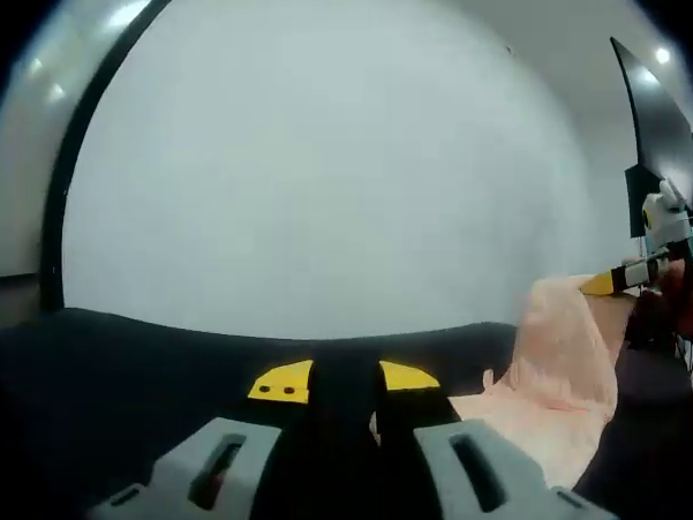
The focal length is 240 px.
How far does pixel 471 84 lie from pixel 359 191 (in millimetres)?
664

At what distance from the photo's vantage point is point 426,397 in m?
0.075

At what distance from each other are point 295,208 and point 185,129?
0.296 meters

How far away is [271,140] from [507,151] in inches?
32.13

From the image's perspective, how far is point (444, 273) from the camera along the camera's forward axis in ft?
1.951

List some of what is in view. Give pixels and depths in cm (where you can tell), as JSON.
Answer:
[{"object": "peach towel", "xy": [562, 364]}, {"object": "black table", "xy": [152, 359]}, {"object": "white wall", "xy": [325, 174], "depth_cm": 47.5}, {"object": "dark panel", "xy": [662, 128]}]

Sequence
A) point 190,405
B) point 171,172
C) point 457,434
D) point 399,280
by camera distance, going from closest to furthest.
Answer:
point 457,434
point 190,405
point 171,172
point 399,280

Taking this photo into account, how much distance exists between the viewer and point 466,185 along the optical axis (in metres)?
0.617

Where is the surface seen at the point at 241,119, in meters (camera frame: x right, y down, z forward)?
(-0.215, -0.282, 0.403)

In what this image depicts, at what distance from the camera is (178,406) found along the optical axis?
0.550 feet

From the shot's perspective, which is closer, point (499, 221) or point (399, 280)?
point (399, 280)

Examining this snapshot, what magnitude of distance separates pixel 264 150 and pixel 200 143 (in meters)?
0.137

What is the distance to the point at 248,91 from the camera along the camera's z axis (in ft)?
1.309

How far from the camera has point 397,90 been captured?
52.6 cm

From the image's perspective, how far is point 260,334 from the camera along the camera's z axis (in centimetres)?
44.4

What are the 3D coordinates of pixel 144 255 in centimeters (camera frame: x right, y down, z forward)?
(-39.0, -0.6, 35.2)

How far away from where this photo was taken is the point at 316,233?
0.476 meters
